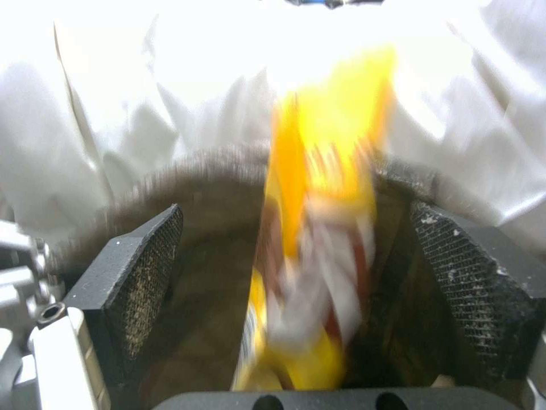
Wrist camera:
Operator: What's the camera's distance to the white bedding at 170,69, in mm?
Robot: 307
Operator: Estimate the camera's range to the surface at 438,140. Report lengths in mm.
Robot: 280
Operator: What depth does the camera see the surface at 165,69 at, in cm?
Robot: 30.8
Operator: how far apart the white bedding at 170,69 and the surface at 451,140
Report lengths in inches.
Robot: 11.9
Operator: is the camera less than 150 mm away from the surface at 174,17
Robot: No
